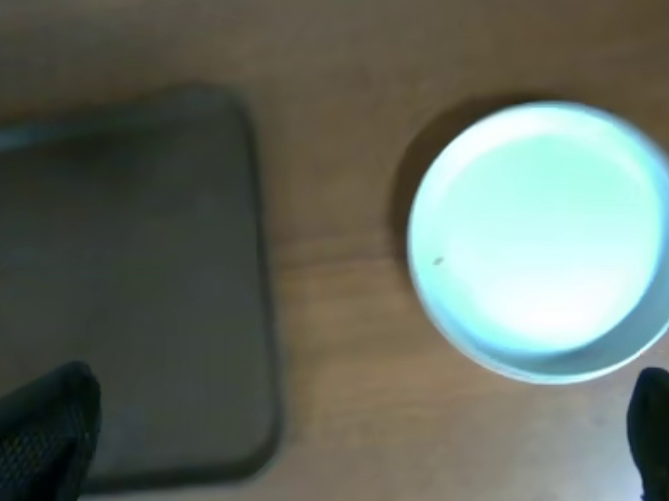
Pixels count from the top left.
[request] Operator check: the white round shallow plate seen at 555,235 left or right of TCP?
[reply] Right.
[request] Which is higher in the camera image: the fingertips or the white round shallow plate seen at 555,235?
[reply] The white round shallow plate seen at 555,235.
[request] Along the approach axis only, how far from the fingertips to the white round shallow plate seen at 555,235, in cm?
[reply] About 27.6 cm.
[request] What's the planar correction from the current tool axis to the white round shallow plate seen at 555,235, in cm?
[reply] Right: 13.6 cm, down: 12.1 cm.
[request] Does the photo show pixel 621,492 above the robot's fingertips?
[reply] No.
